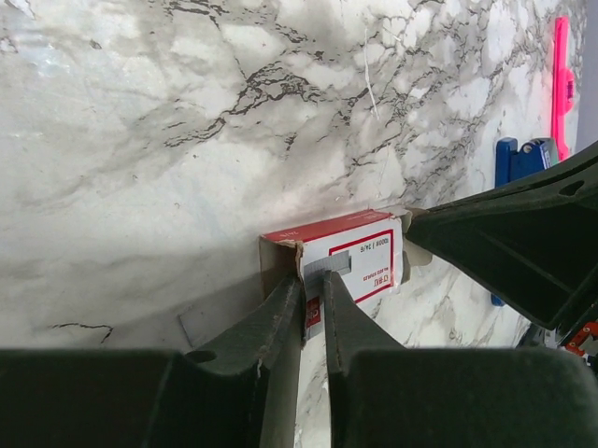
### In terms of distance to the camera, which is greater: the spot at pixel (45, 87) or the spot at pixel (440, 134)? Tell me briefly.
The spot at pixel (440, 134) is further.

### Relative to the camera, is the spot at pixel (260, 211) farther off than the spot at pixel (396, 273)? (Y/N)
N

### Checking: how far is the spot at pixel (456, 71) from my camera right now? Tell me briefly.
24.4 centimetres from the camera.

### Tell me the distance between the camera and the spot at pixel (260, 266). Tell me briefly.
The camera is 14.4 centimetres from the spot at pixel (260, 266).

### Guess how far the spot at pixel (422, 69) is from the lens. Tell me briefly.
Somewhere near 21.3 centimetres.

### Please compute the straight-line distance between the spot at pixel (260, 266) and the spot at pixel (456, 71). Tell me briefly.
It comes to 18.5 centimetres.

### Measure how far the spot at pixel (260, 211) and the spot at pixel (422, 69) are from each other. Tell me briefly.
Looks like 13.3 centimetres.

